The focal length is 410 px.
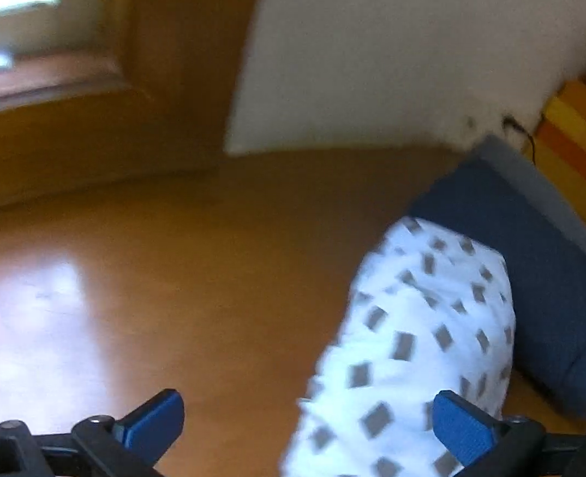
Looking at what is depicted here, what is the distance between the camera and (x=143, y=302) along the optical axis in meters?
0.24

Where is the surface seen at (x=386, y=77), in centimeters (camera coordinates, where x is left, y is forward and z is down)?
(-9.1, 37.6, -16.4)

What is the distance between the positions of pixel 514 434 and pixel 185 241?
0.25 metres

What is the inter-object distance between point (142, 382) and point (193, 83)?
0.704 ft

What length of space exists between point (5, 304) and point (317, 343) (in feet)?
0.69

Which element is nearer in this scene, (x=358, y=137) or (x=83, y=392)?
(x=83, y=392)

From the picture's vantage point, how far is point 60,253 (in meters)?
0.25

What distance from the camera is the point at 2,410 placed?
16.6 cm

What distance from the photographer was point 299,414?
0.698 feet

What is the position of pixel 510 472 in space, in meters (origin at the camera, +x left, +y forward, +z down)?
(-0.045, 0.063, 0.046)

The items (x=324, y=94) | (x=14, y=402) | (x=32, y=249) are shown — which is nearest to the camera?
(x=14, y=402)

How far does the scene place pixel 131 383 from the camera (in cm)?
20.2

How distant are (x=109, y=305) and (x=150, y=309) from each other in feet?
0.09

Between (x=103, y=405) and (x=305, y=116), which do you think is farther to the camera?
(x=305, y=116)

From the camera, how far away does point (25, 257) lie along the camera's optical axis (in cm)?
24.3

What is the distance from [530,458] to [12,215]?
0.35 metres

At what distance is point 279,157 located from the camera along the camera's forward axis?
0.39m

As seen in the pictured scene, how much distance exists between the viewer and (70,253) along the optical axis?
0.839 ft

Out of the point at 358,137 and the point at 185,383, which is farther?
the point at 358,137

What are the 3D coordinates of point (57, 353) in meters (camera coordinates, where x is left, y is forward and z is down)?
(0.140, 0.202, 0.063)

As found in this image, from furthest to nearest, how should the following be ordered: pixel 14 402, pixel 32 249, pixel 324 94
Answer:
1. pixel 324 94
2. pixel 32 249
3. pixel 14 402

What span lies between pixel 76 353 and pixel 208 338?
8.3cm

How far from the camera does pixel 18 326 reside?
0.675 ft
